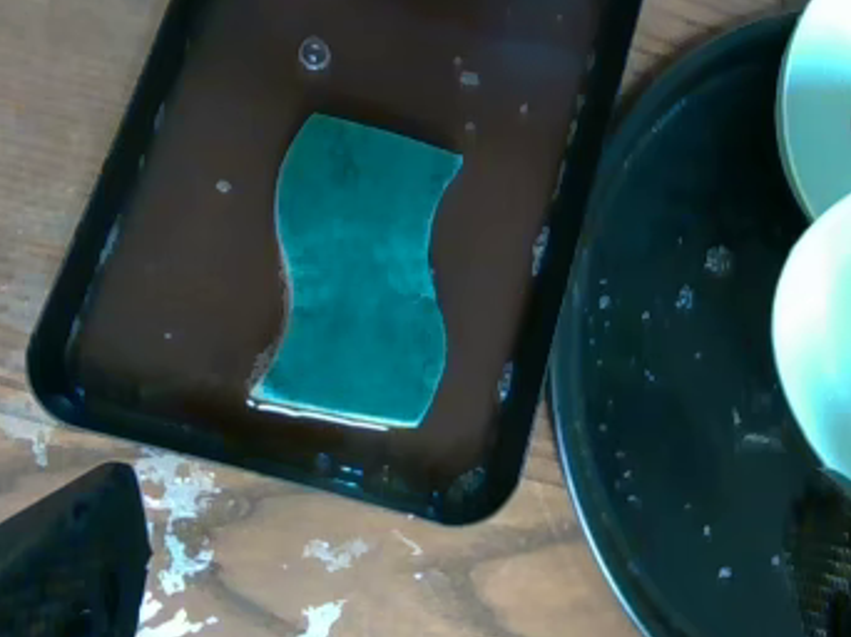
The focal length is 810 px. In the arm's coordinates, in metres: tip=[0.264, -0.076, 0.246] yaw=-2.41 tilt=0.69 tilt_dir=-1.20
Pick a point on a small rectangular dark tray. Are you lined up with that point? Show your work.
Small rectangular dark tray: pixel (386, 13)
Spot straight below the gripper: (298, 411)
Error right in the image ≈ 0.031 m
Error up in the image ≈ 0.175 m
Image right, in the arm's axes = (cos(yaw), sin(yaw)) = (cos(-2.41), sin(-2.41)) = (-0.744, -0.668)
Image up, in the arm's axes = (-sin(yaw), cos(yaw)) = (0.668, -0.744)
Move = error right × image right + error up × image up = 0.031 × (-0.744, -0.668) + 0.175 × (0.668, -0.744) = (0.094, -0.151) m
Goal = tip + move = (0.264, -0.076) + (0.094, -0.151) = (0.358, -0.227) m
Length of the move = √(0.094² + (-0.151)²) = 0.178 m
Lined up (within 0.02 m)? 0.178 ≥ 0.02, so no
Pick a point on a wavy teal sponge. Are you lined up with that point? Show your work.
Wavy teal sponge: pixel (359, 274)
Spot straight below the gripper: (298, 411)
Error right in the image ≈ 0.021 m
Error up in the image ≈ 0.055 m
Image right, in the arm's axes = (cos(yaw), sin(yaw)) = (cos(-2.41), sin(-2.41)) = (-0.744, -0.668)
Image up, in the arm's axes = (-sin(yaw), cos(yaw)) = (0.668, -0.744)
Move = error right × image right + error up × image up = 0.021 × (-0.744, -0.668) + 0.055 × (0.668, -0.744) = (0.021, -0.055) m
Goal = tip + move = (0.264, -0.076) + (0.021, -0.055) = (0.285, -0.131) m
Length of the move = √(0.021² + (-0.055)²) = 0.059 m
Lined up (within 0.02 m)? 0.059 ≥ 0.02, so no
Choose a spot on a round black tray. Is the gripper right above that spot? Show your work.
Round black tray: pixel (663, 396)
Spot straight below the gripper: (298, 411)
Error right in the image ≈ 0.165 m
Error up in the image ≈ 0.005 m
Image right, in the arm's axes = (cos(yaw), sin(yaw)) = (cos(-2.41), sin(-2.41)) = (-0.744, -0.668)
Image up, in the arm's axes = (-sin(yaw), cos(yaw)) = (0.668, -0.744)
Move = error right × image right + error up × image up = 0.165 × (-0.744, -0.668) + 0.005 × (0.668, -0.744) = (-0.119, -0.114) m
Goal = tip + move = (0.264, -0.076) + (-0.119, -0.114) = (0.145, -0.190) m
Length of the move = √((-0.119)² + (-0.114)²) = 0.165 m
Lined up (within 0.02 m)? 0.165 ≥ 0.02, so no
